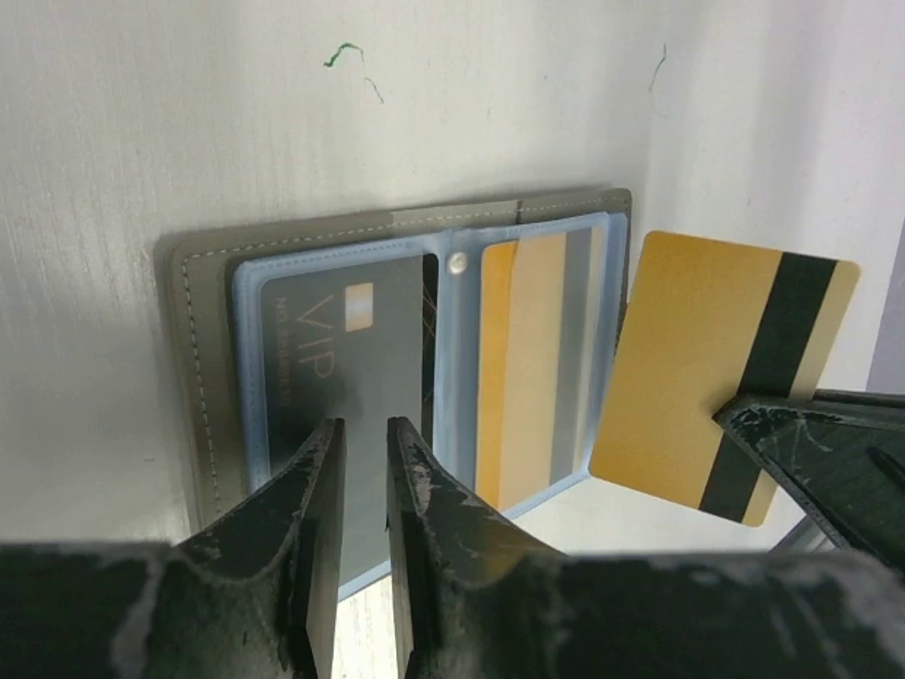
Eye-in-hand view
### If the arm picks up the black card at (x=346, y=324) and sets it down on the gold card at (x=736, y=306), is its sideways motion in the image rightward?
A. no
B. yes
B.

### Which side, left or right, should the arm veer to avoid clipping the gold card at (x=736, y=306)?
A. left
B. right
A.

